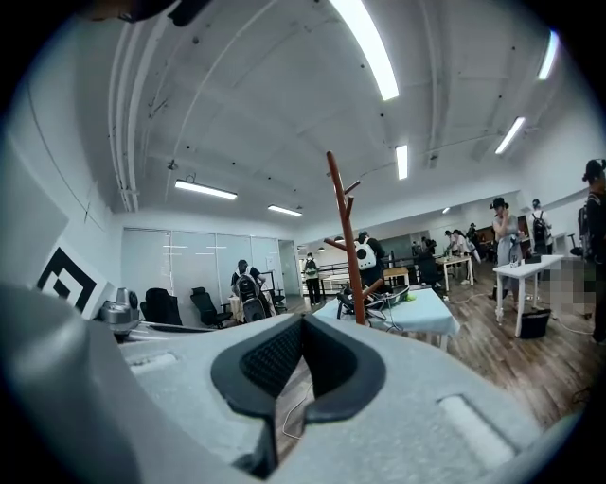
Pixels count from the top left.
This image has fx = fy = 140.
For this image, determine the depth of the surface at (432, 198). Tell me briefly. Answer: 3.09 m, roughly.
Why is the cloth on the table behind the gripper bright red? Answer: The cloth on that table is not bright red; it is light blue.
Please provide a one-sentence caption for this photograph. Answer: A wide-angle view from a gripper shows several people and tables in a bright indoor workspace.
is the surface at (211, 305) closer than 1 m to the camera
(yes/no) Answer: No.
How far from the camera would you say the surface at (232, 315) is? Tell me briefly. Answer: Approximately 2.62 m.
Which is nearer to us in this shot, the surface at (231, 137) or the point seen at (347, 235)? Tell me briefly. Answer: The point seen at (347, 235) is nearer.
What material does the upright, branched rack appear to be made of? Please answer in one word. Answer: Wood
